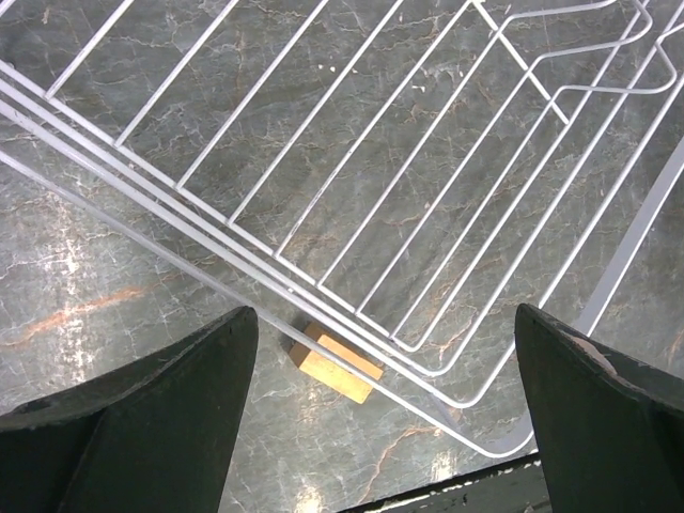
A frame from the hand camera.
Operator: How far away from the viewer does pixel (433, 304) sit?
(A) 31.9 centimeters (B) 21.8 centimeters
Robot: (A)
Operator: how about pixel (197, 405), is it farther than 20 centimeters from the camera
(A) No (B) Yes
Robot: (A)
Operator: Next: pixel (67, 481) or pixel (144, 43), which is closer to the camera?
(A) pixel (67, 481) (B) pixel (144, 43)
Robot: (A)
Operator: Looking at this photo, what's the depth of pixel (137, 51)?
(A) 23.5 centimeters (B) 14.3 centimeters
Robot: (A)
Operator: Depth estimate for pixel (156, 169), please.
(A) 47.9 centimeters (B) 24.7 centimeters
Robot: (B)
